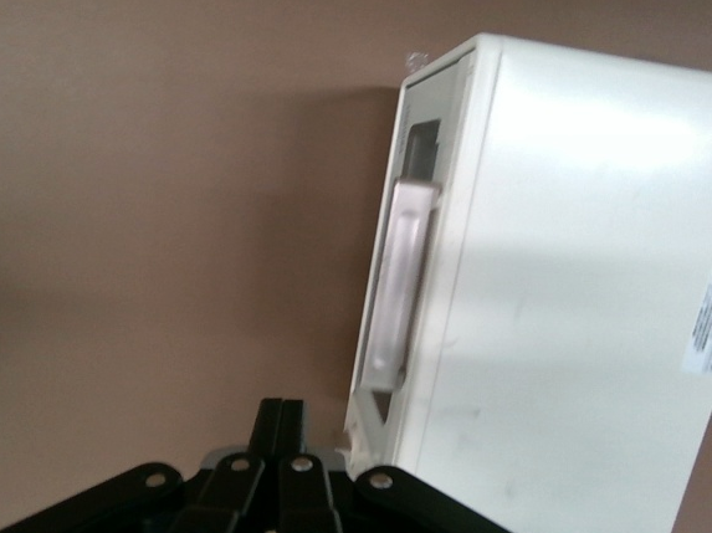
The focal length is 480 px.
Question: need width of the handle
Answer: 2.5 cm

Question: Of the two, the handle and the door, which one is farther back?
Answer: the door

Question: Work out how long the handle is.
Answer: 13.2 cm

